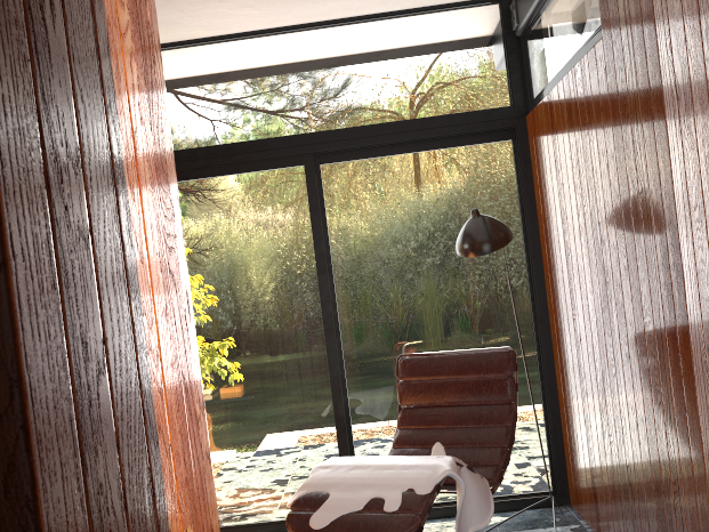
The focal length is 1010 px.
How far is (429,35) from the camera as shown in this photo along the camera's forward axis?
17.0ft

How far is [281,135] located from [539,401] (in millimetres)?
1889

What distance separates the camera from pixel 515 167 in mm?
5203

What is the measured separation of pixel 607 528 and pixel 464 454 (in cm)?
66

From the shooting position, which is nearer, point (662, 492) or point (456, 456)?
point (662, 492)

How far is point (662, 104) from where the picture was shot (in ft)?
9.41

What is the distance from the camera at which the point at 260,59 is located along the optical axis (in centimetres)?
519

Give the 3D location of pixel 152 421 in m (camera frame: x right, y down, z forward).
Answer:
(-0.23, 0.18, 1.13)

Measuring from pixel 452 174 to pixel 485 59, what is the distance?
0.59m

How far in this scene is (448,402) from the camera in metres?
4.60

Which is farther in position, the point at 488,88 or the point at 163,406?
the point at 488,88

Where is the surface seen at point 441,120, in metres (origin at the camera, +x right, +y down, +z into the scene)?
(0.43, -0.73, 5.15)

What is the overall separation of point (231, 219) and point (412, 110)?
3.53ft

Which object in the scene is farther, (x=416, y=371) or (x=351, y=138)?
(x=351, y=138)

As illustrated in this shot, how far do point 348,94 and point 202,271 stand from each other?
1.17 meters

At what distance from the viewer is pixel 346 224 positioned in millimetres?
5218

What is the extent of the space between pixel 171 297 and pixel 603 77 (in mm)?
2518

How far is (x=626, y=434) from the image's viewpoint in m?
3.74

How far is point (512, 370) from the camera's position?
4471mm

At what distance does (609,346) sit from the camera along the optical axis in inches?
152

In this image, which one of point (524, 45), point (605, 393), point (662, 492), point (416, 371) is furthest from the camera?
point (524, 45)

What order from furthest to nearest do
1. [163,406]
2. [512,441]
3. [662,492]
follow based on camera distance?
[512,441], [662,492], [163,406]

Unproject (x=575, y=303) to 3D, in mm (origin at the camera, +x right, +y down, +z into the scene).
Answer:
(950, 161, 4408)
